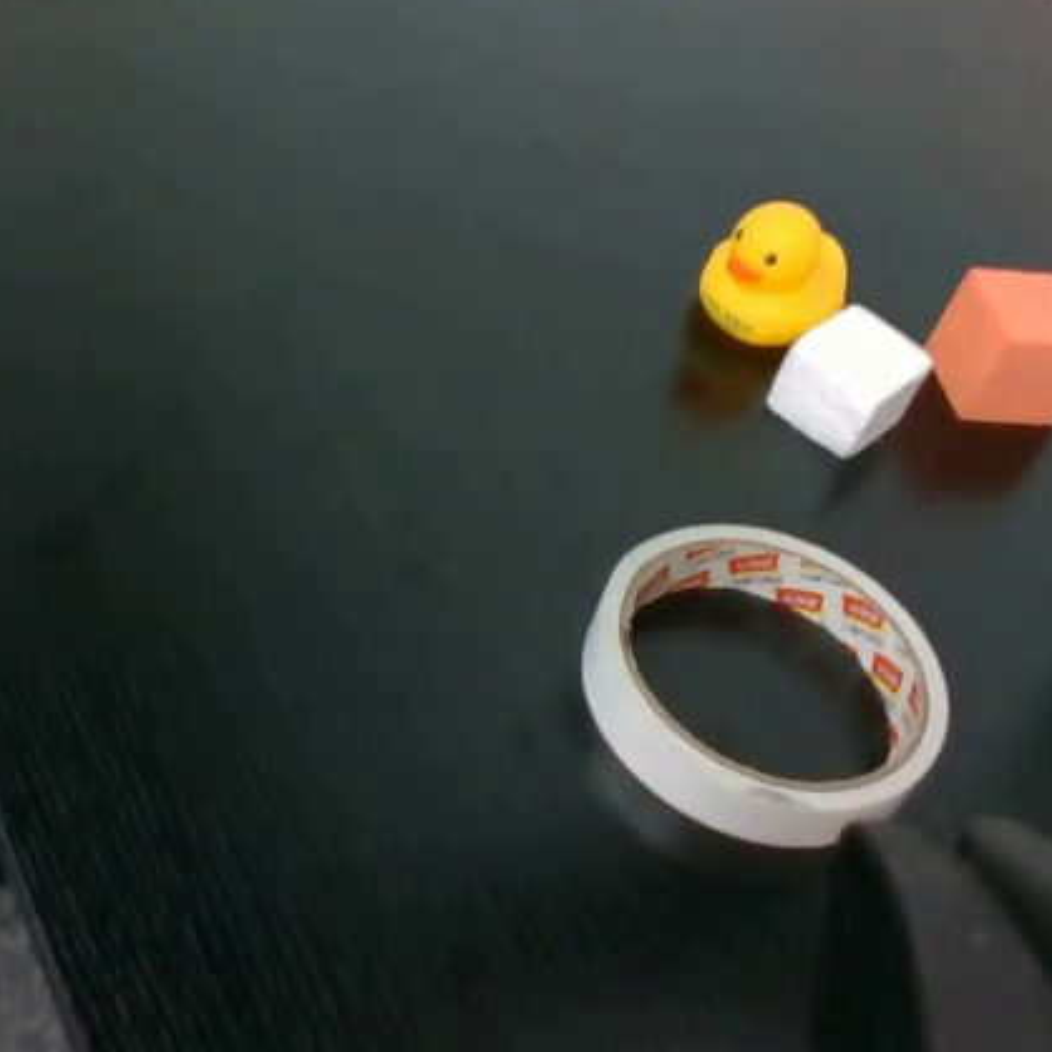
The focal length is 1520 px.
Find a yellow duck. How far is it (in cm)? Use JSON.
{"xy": [776, 278], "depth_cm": 43.1}
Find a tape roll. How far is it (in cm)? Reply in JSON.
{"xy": [758, 806], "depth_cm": 32.6}
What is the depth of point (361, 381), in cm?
41.5
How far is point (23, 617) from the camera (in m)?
0.35
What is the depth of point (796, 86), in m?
0.54
